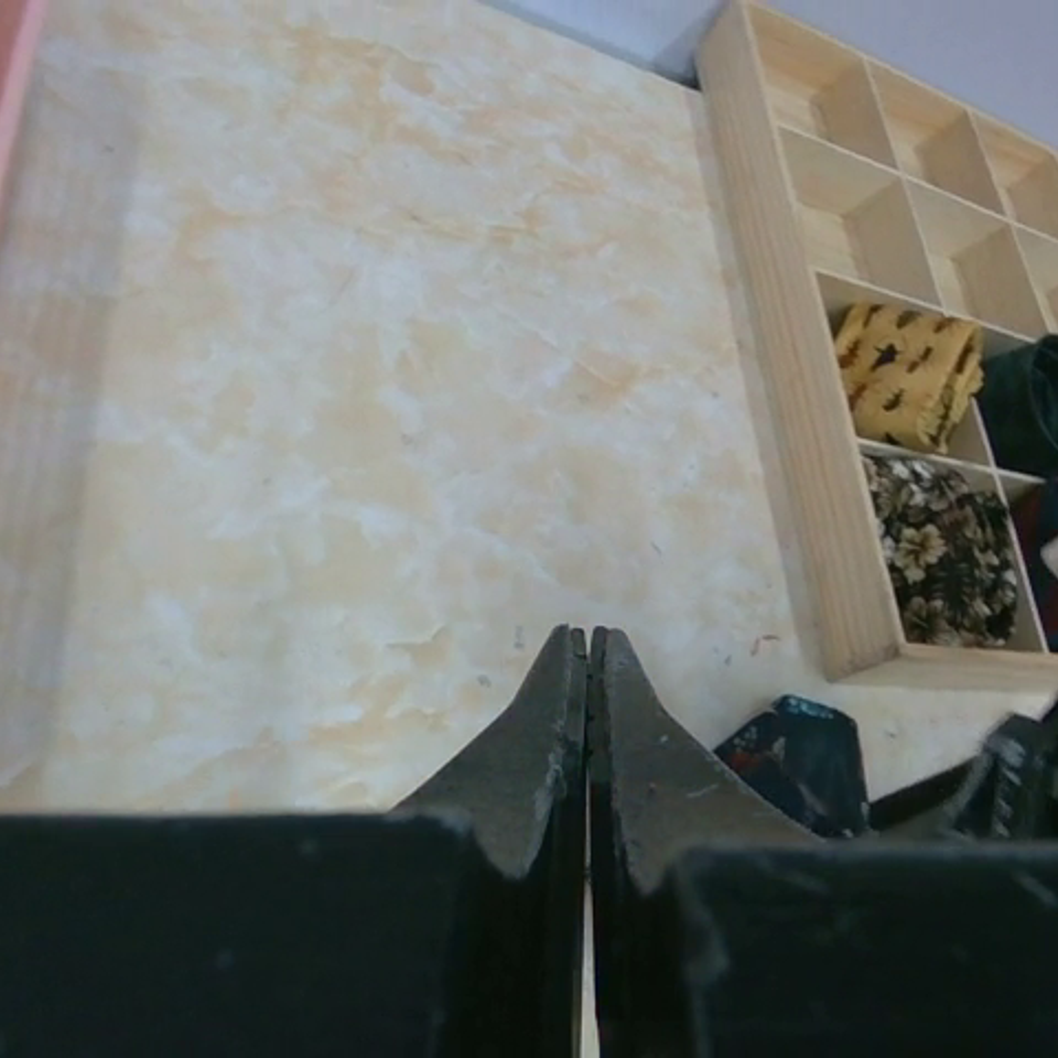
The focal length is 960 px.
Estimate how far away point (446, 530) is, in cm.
39.9
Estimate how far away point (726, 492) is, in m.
0.491
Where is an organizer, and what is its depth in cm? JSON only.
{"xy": [907, 208], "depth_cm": 61.2}
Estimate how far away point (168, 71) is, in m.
0.423
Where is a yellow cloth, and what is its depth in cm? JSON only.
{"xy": [907, 351], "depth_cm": 51.8}
